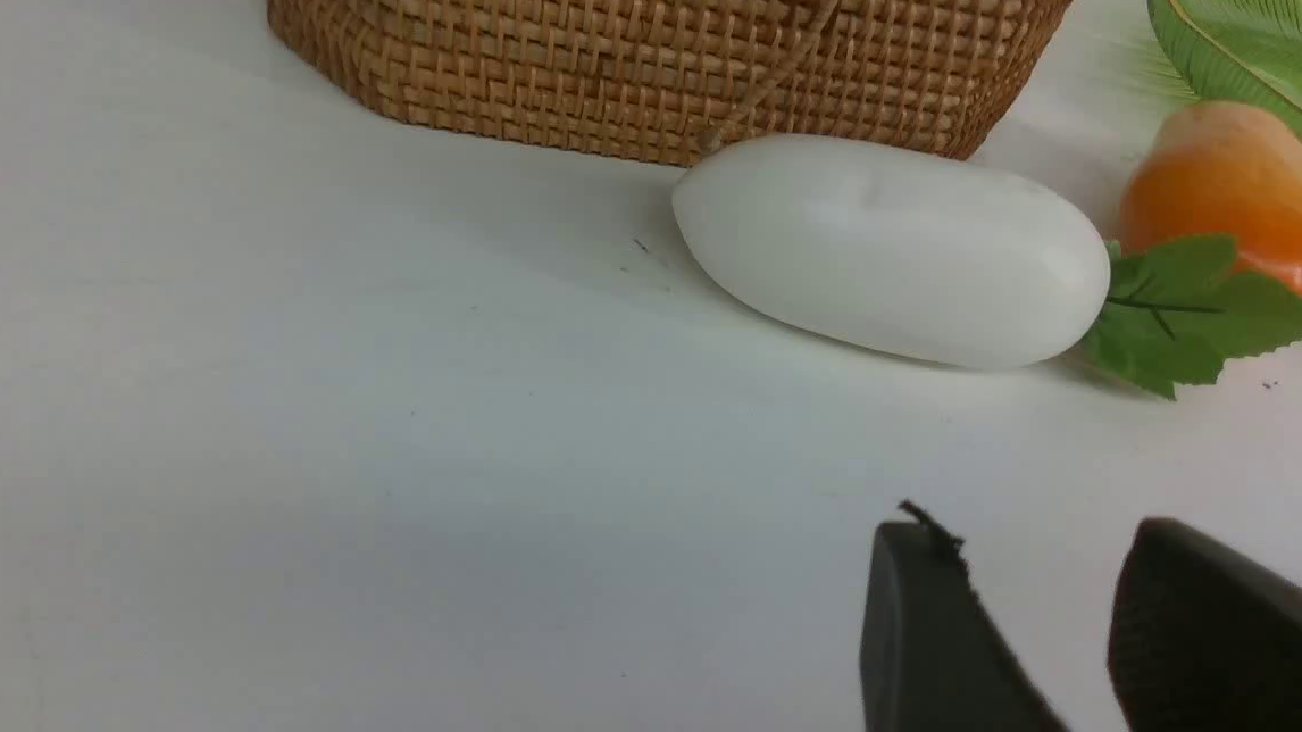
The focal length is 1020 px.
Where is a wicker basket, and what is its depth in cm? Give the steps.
Location: (647, 36)
Endpoints: (283, 39), (1048, 39)
Size in pixels = 1048 - 283 = 765 px
Actual size ≈ 24.1 cm
Distance = focal length × actual size / size in pixels = 1020 × 24.1 / 765 = 32.1 cm
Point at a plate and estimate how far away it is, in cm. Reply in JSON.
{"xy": [1252, 0], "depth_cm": 55.0}
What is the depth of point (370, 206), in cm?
29.1
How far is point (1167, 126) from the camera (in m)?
0.386
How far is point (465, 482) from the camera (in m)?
0.235
